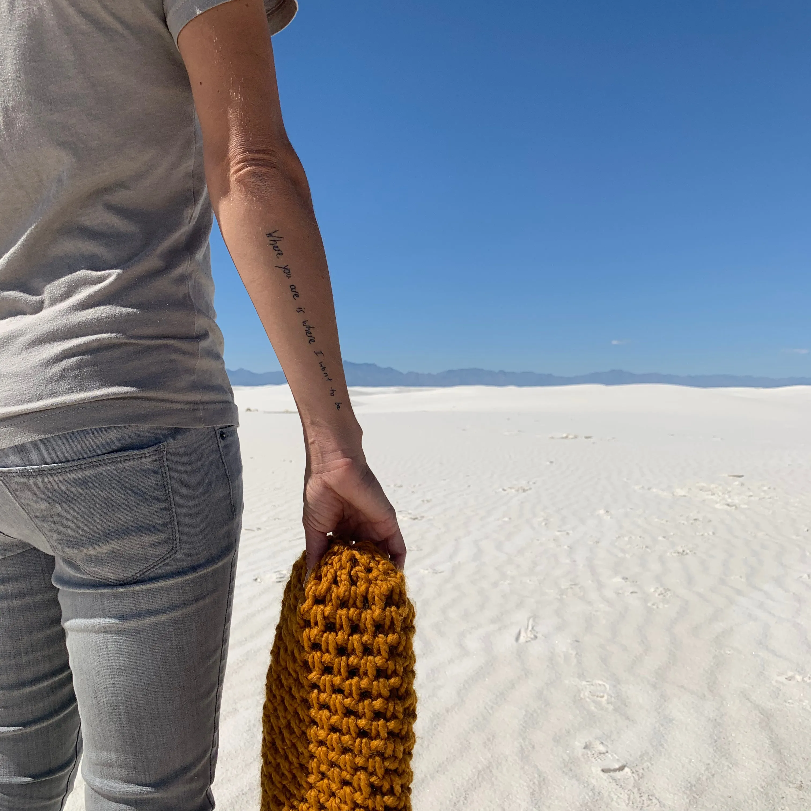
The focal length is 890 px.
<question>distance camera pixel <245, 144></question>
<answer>I'd say 68.5 centimeters.</answer>
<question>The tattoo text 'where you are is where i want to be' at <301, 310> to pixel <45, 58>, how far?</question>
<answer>It comes to 27.4 centimeters.</answer>
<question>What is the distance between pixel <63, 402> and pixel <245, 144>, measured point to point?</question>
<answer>About 23.7 centimeters apart.</answer>
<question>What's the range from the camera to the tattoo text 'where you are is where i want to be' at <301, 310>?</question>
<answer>70.3 centimeters or so.</answer>
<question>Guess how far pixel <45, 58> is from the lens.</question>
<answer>Roughly 68.9 centimeters from the viewpoint.</answer>
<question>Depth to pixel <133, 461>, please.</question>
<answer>I'd estimate 66.6 centimeters.</answer>
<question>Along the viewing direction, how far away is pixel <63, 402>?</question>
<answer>Roughly 65.7 centimeters.</answer>
